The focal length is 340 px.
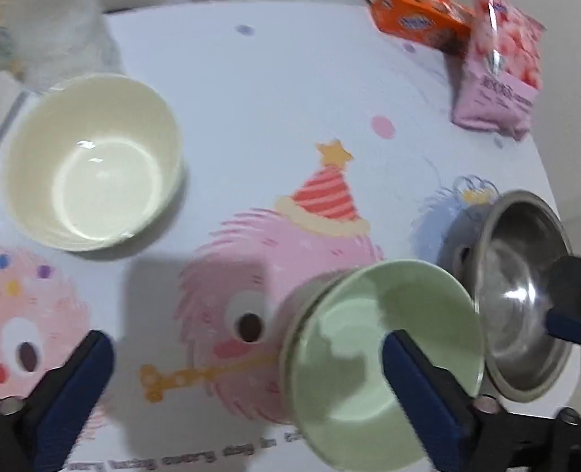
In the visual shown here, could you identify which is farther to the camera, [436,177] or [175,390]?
[436,177]

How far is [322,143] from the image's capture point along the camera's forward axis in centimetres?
27.4

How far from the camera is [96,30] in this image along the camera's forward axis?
0.176 m

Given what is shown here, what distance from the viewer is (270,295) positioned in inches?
9.24

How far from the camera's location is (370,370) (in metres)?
0.216

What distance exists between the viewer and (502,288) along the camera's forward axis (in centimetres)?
29.7

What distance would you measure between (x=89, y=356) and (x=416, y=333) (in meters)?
0.195

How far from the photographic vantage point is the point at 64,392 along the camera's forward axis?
6.7cm

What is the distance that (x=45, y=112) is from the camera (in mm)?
166

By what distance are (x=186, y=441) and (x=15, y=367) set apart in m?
0.133

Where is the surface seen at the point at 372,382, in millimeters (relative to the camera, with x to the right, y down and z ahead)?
(58, 99, 215)

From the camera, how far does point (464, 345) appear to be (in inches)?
7.31

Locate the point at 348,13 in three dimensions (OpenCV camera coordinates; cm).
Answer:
(7.3, -25.1, 32.8)

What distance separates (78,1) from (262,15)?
0.198 meters

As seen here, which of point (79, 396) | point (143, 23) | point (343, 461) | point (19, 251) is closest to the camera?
point (79, 396)

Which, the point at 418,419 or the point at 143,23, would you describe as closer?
the point at 418,419

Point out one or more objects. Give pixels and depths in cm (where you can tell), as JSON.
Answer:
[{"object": "pink snack bag", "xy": [502, 63], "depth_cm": 27.8}, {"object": "orange box", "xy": [418, 13], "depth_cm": 30.0}, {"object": "cream ribbed bowl", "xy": [96, 163], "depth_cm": 21.9}, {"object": "clear glass mug", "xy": [51, 19]}]

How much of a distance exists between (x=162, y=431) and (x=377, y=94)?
338mm
